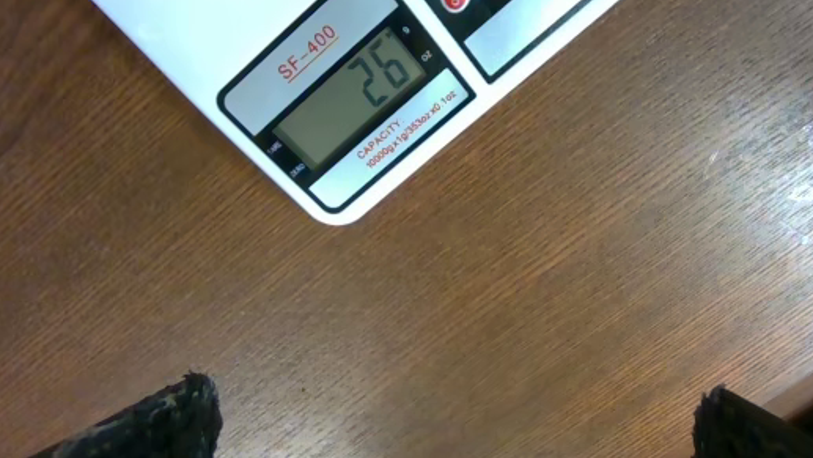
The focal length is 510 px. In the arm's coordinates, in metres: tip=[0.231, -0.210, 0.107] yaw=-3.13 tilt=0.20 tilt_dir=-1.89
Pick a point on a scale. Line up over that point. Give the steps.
Scale: at (342, 51)
Going straight down, the gripper lands at: (445, 237)
Offset right in the picture ≈ -0.034 m
Offset up in the picture ≈ 0.069 m
Picture right, in the arm's axes = (cos(yaw), sin(yaw)) = (cos(-3.13), sin(-3.13)) = (-1.000, -0.012)
Picture up, in the arm's axes = (-sin(yaw), cos(yaw)) = (0.012, -1.000)
Move = offset right × picture right + offset up × picture up = -0.034 × (-1.000, -0.012) + 0.069 × (0.012, -1.000) = (0.035, -0.069) m
Goal = tip + move = (0.231, -0.210) + (0.035, -0.069) = (0.266, -0.279) m
Distance to move = √(0.035² + (-0.069)²) = 0.077 m
Lined up already (within 0.02 m)? 0.077 ≥ 0.02, so no
